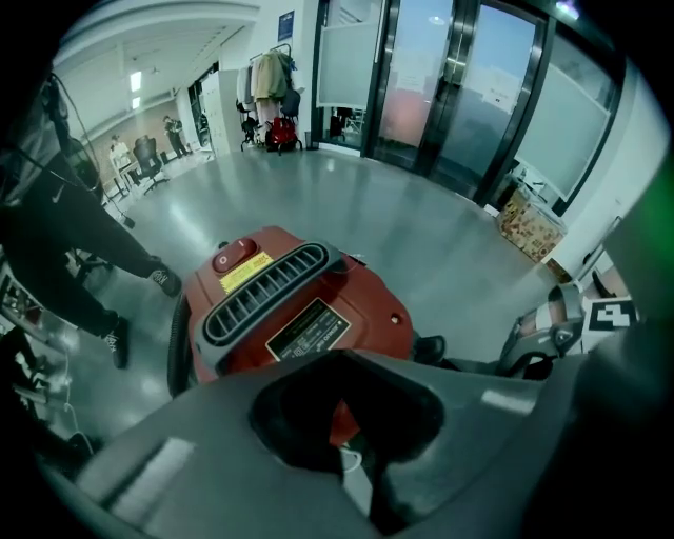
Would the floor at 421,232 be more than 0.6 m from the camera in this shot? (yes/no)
yes

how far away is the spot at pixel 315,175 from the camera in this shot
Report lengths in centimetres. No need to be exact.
approx. 132 cm

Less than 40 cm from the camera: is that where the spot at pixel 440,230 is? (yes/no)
no

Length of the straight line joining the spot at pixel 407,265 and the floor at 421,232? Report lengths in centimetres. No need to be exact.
approx. 33 cm

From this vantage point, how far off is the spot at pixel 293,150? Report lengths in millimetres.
approx. 1924 mm

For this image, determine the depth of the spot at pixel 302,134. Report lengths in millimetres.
approx. 1793 mm

